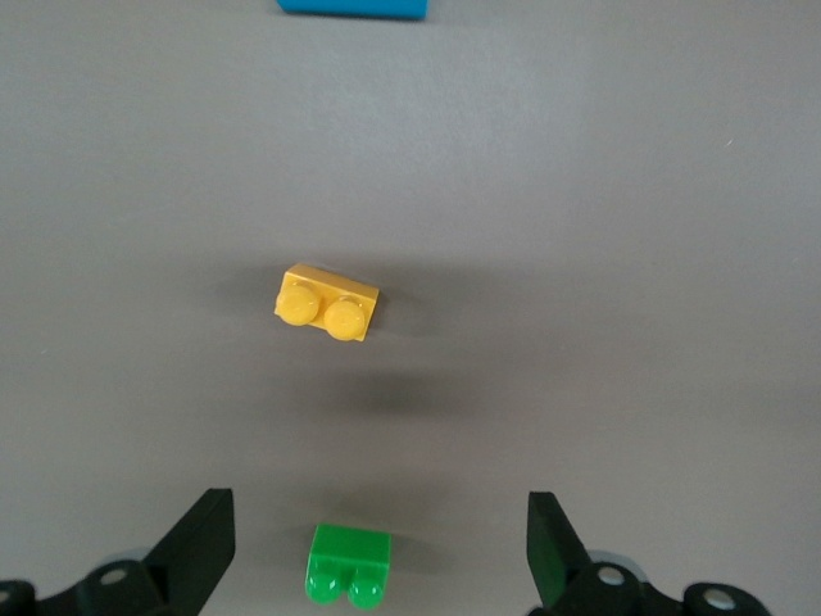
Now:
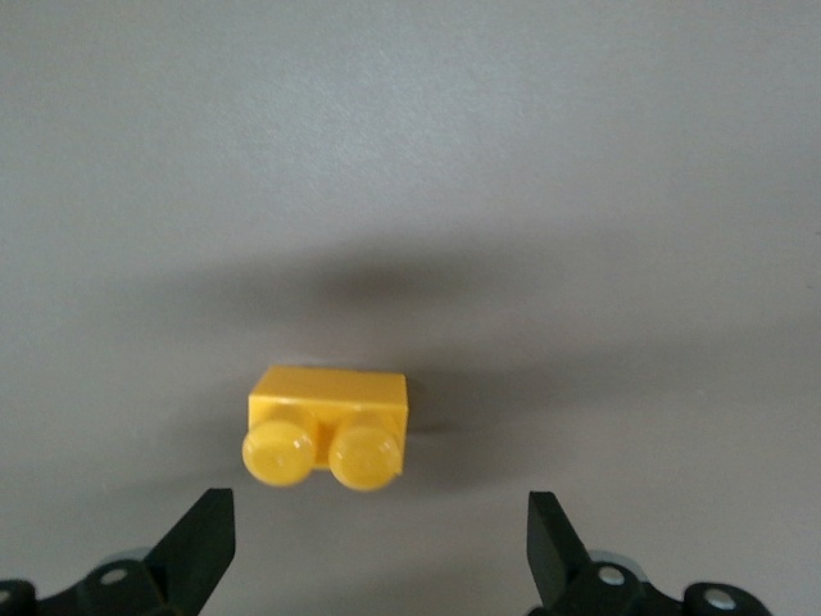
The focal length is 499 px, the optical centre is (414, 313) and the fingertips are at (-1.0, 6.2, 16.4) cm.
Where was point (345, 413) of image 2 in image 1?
[338, 295]
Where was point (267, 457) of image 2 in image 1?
[290, 304]
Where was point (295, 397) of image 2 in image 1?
[311, 279]
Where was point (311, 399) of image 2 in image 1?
[320, 282]
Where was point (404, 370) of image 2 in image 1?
[380, 286]
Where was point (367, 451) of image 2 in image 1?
[348, 316]
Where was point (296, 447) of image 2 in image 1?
[309, 304]
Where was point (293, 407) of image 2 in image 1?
[309, 283]
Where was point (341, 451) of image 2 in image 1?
[333, 313]
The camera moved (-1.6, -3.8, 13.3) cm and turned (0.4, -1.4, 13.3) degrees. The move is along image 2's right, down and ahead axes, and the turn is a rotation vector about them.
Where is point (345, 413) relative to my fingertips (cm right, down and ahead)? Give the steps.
Same point in image 1: (338, 295)
Lens distortion: small
With the camera's turn undone = (338, 295) rotated by (-0.4, 1.4, -13.3) degrees = (349, 315)
Shift in y = 315 − 413 = -98 px
Pixels from centre = 315 − 313 = 2 px
Depth = (focal length × move down − pixels from centre × move ahead) ÷ shift = (499 × (-3.8) − 2 × 13.3) ÷ (-98) = (-1896.2 − 26.6) ÷ (-98) = -1922.8 ÷ (-98) = 19.6 cm
Right of the camera = (x − centre x) × depth ÷ focal length = (345 − 414) × 19.6 ÷ 499 = -2.7 cm
Down from the camera = (y − centre y) × depth ÷ focal length = (413 − 313) × 19.6 ÷ 499 = 3.9 cm
From the fingertips = (right, down, depth) − fingertips = (-2.7, 3.9, 19.6) − (-1.0, 6.2, 16.4) = (-1.7, -2.3, 3.2) cm
Is that point where the fingertips would close? no
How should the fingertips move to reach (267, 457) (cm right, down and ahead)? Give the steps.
Same point in image 1: (290, 304)
Lens distortion: small
With the camera's turn undone = (290, 304) rotated by (-0.4, 1.4, -13.3) degrees = (304, 335)
Shift in y = 335 − 457 = -122 px
Pixels from centre = 335 − 313 = 22 px
Depth = (focal length × move down − pixels from centre × move ahead) ÷ shift = (499 × (-3.8) − 22 × 13.3) ÷ (-122) = (-1896.2 − 292.6) ÷ (-122) = -2188.8 ÷ (-122) = 17.9 cm
Right of the camera = (x − centre x) × depth ÷ focal length = (267 − 414) × 17.9 ÷ 499 = -5.3 cm
Down from the camera = (y − centre y) × depth ÷ focal length = (457 − 313) × 17.9 ÷ 499 = 5.2 cm
From the fingertips = (right, down, depth) − fingertips = (-5.3, 5.2, 17.9) − (-1.0, 6.2, 16.4) = (-4.3, -1.0, 1.5) cm
Is that point where the fingertips would close? no
